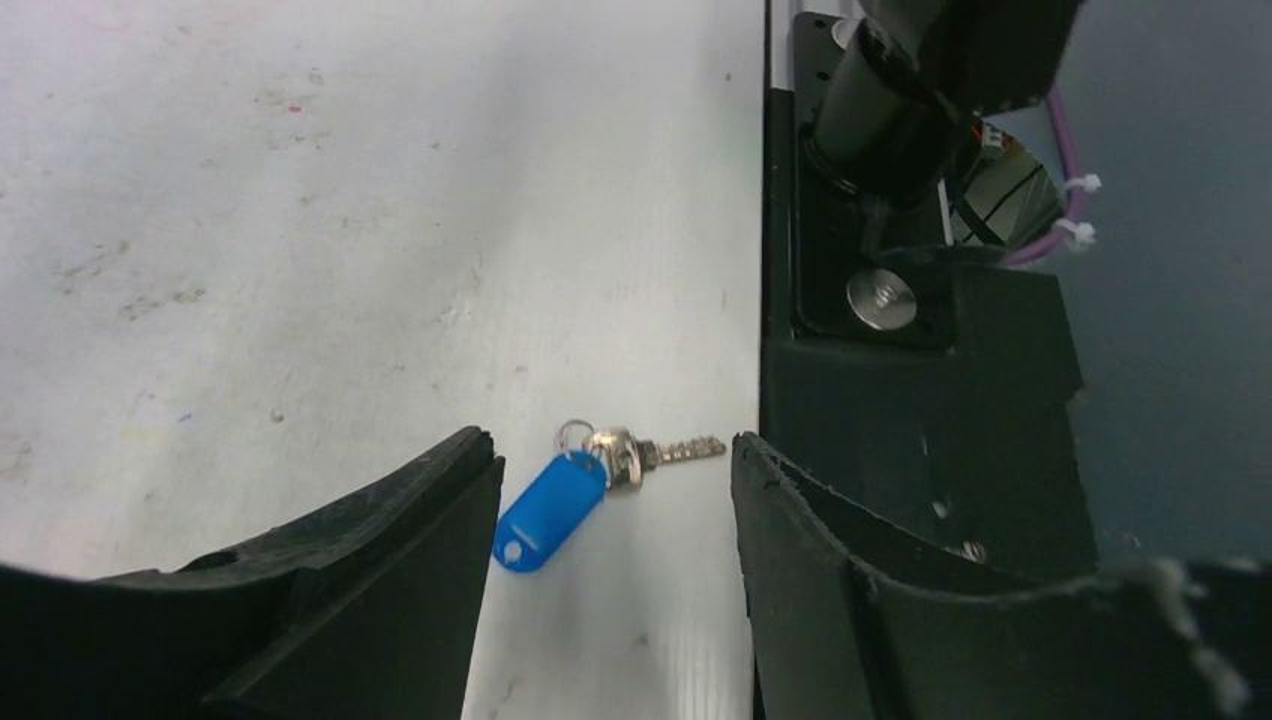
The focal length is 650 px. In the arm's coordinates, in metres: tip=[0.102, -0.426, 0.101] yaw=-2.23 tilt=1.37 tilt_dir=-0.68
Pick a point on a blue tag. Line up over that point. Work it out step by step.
Blue tag: at (549, 510)
Where the gripper would land: (588, 532)
Error right in the picture ≈ -0.013 m
Error up in the picture ≈ 0.006 m
Picture right, in the arm's axes = (cos(yaw), sin(yaw)) = (cos(-2.23), sin(-2.23)) = (-0.612, -0.790)
Picture up, in the arm's axes = (-sin(yaw), cos(yaw)) = (0.790, -0.612)
Move = error right * picture right + error up * picture up = -0.013 * (-0.612, -0.790) + 0.006 * (0.790, -0.612) = (0.013, 0.007) m
Target = tip + move = (0.102, -0.426) + (0.013, 0.007) = (0.115, -0.419) m
Distance to move = sqrt(0.013^2 + 0.007^2) = 0.015 m
Lined up already (within 0.02 m)? 0.015 < 0.02, so yes
